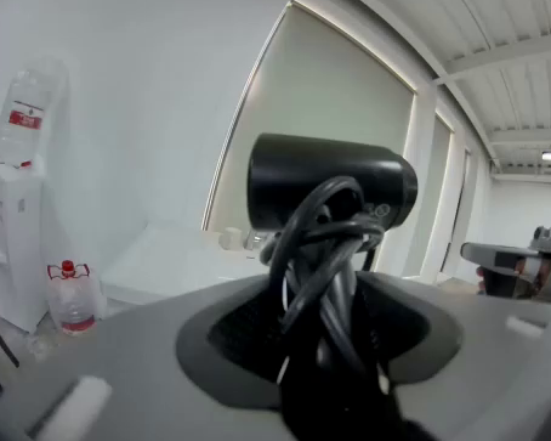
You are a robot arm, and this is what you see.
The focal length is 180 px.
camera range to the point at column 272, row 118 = 101.4 cm
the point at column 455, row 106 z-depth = 127.9 cm
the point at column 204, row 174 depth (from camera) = 87.1 cm
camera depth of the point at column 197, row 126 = 79.9 cm
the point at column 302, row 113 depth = 105.4 cm
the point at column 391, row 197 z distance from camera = 10.1 cm
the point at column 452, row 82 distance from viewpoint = 96.6 cm
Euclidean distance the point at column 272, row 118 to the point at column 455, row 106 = 234.5 cm
